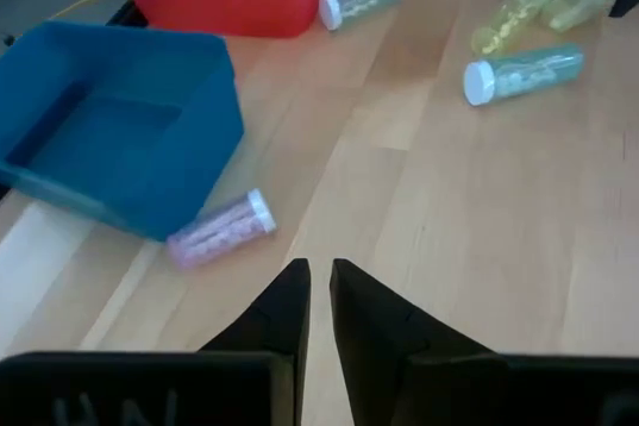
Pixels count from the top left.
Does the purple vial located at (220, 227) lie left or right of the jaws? left
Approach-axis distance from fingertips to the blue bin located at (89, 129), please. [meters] approx. 0.23 meters
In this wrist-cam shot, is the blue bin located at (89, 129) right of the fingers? no
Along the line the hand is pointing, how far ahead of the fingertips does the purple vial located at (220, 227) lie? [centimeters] approx. 11 centimeters
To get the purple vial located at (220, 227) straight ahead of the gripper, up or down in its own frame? down
